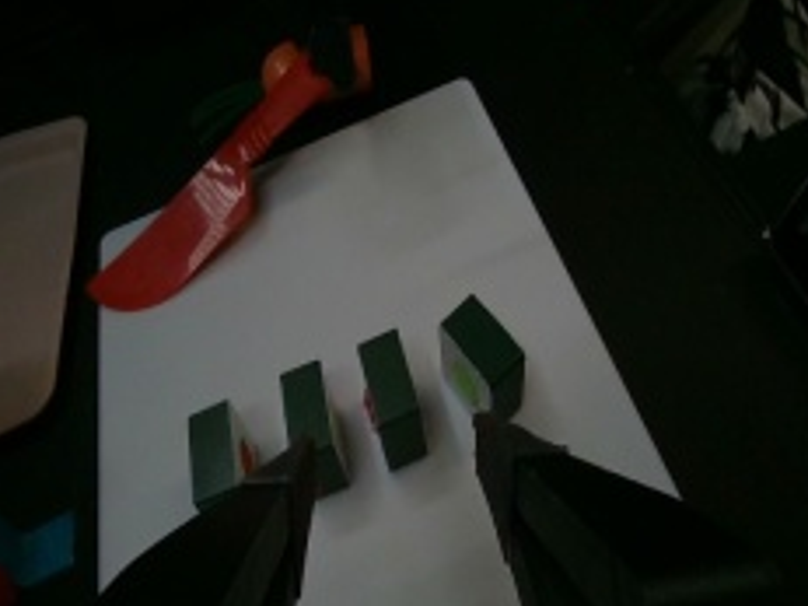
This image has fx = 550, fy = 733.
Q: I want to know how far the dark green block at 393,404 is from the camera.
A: 24.7 centimetres
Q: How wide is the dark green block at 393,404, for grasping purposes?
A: 2.2 centimetres
